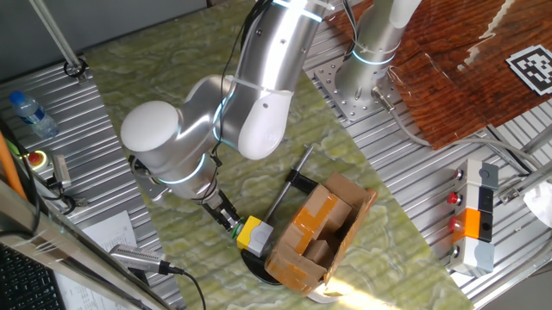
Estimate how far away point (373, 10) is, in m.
0.956
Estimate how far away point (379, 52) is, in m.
1.043
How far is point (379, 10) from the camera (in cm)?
93.9
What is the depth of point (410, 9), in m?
0.927
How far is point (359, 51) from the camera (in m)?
1.071
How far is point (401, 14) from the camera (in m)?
0.916
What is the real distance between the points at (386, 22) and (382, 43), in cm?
6.7
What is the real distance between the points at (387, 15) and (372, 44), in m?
0.102
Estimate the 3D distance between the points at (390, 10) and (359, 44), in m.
0.153
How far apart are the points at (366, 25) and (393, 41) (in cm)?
8.3
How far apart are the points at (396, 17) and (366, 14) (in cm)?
9.2
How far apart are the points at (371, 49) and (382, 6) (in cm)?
13.6
